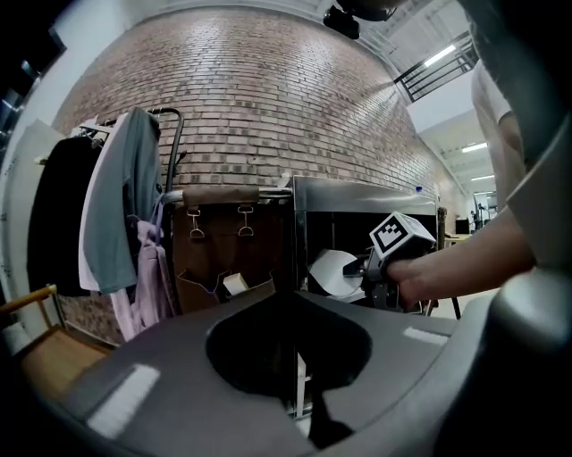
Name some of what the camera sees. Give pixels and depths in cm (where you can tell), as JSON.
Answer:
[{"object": "slipper", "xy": [338, 273]}, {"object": "brown bag", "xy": [227, 253], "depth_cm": 27.0}]

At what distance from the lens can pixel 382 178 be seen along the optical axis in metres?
1.046

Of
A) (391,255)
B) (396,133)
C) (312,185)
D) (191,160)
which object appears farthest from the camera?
(396,133)

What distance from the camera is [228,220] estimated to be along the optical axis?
262 mm

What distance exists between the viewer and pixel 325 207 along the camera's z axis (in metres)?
0.291

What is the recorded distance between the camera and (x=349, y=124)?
0.943 m

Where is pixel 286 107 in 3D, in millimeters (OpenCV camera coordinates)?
(3, -834, 767)

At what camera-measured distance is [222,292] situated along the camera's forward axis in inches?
8.66

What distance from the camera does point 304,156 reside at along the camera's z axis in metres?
0.799

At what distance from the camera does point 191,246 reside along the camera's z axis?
255mm

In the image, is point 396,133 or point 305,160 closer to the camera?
point 305,160

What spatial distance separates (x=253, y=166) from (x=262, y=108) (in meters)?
0.445

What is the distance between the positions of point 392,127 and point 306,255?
2075 millimetres

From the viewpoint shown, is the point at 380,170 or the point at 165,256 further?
the point at 380,170

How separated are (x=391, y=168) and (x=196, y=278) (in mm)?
1678

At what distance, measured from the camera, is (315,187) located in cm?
28.5

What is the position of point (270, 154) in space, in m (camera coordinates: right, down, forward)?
(-0.091, -0.417, 0.731)

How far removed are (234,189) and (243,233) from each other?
90 mm
